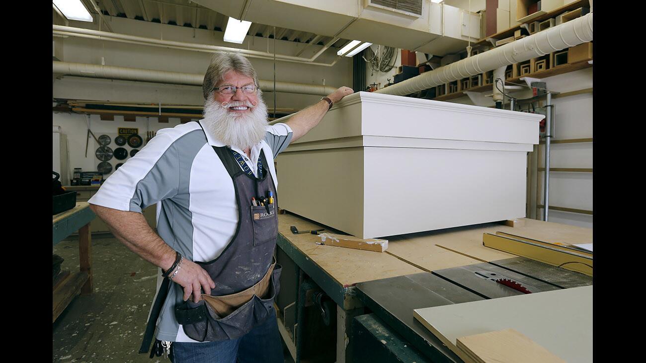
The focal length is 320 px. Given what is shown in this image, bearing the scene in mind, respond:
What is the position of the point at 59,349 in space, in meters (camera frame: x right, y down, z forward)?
(-2.02, 1.29, 2.46)

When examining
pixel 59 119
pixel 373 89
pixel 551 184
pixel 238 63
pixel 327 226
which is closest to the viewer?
pixel 238 63

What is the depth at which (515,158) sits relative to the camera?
2.08 meters

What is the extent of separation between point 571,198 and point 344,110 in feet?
9.64

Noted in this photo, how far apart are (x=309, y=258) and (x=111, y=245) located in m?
5.42

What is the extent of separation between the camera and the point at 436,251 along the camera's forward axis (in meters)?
1.50

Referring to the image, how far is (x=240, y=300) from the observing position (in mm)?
1188

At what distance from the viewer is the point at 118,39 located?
202 inches

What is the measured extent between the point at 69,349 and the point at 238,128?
252 cm

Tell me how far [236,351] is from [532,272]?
3.91 ft

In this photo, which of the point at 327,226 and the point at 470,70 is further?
the point at 470,70

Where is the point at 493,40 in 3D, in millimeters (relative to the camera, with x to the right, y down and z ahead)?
(1984, -1634, 3725)

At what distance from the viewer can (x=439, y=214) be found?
181 centimetres

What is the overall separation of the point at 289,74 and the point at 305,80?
41 cm

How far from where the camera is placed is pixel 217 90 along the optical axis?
4.48 ft

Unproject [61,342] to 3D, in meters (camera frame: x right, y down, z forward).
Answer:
(-2.09, 1.29, 2.57)

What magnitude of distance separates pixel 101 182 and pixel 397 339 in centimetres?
698

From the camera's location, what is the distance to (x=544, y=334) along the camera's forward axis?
71cm

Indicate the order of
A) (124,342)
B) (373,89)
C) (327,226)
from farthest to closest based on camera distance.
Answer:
1. (373,89)
2. (124,342)
3. (327,226)

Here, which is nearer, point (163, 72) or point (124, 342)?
point (124, 342)

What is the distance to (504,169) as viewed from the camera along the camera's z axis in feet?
6.71

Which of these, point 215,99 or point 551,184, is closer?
point 215,99

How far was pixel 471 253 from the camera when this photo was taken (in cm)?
147
